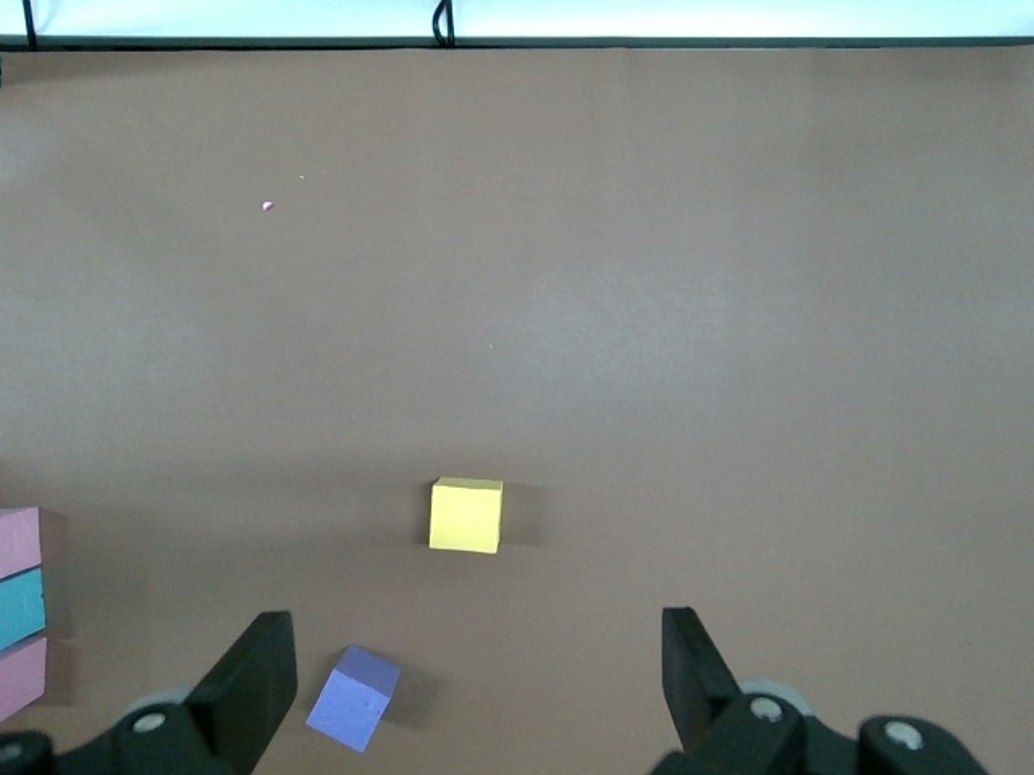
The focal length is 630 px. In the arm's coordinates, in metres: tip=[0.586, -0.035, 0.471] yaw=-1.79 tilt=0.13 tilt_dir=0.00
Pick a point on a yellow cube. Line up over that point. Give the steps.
Yellow cube: pixel (464, 504)
Spot straight below the gripper: (519, 452)
Gap right in the image ~ -0.050 m
Gap up in the image ~ -0.043 m
Image right, in the arm's axes = (cos(yaw), sin(yaw)) = (cos(-1.79), sin(-1.79)) = (-0.217, -0.976)
Image up, in the arm's axes = (-sin(yaw), cos(yaw)) = (0.976, -0.217)
Move = gap right * image right + gap up * image up = -0.050 * (-0.217, -0.976) + (-0.043) * (0.976, -0.217) = (-0.031, 0.058) m
New position = tip + move = (0.586, -0.035) + (-0.031, 0.058) = (0.555, 0.023) m
Length of the move = sqrt((-0.031)**2 + 0.058**2) = 0.066 m
Lined up already (within 0.02 m)? 0.066 >= 0.02, so no
